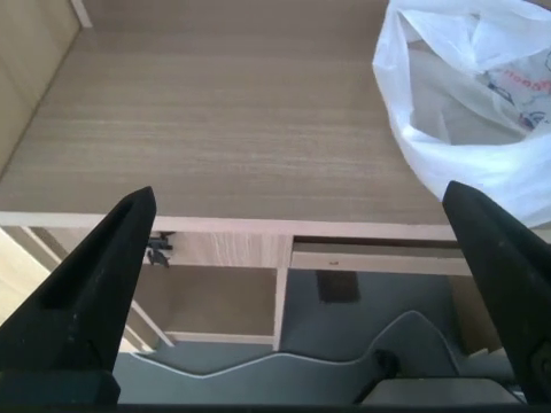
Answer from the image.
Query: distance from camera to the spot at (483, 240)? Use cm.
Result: Roughly 10.8cm.
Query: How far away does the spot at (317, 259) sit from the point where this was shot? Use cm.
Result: Roughly 47.7cm.
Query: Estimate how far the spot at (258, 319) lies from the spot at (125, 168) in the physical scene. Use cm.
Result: Roughly 61.3cm.
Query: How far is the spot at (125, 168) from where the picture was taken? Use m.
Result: Roughly 0.401m.
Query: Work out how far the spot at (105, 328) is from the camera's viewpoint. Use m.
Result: Roughly 0.089m.
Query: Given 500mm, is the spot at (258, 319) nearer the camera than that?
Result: No.
